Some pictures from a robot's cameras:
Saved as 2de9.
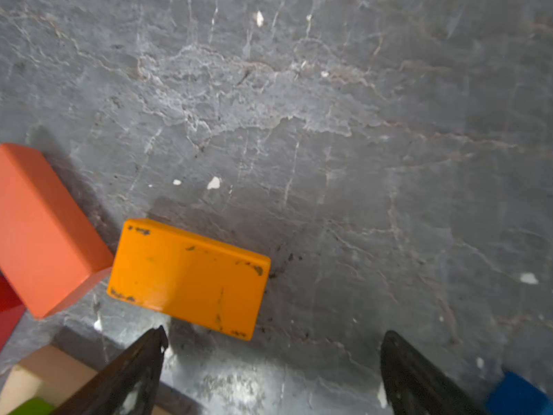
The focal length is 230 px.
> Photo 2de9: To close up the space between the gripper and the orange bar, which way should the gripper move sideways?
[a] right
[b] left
[b] left
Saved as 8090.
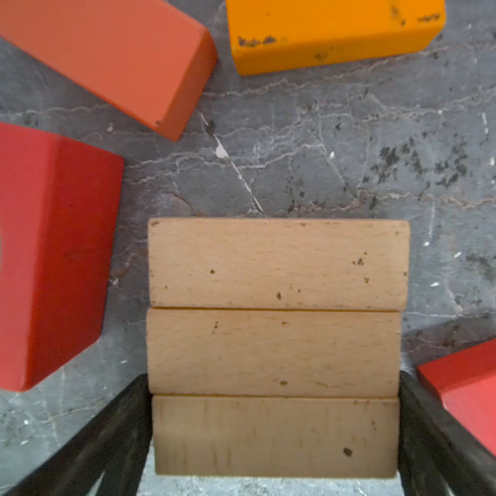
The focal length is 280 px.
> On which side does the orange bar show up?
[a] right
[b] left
[a] right
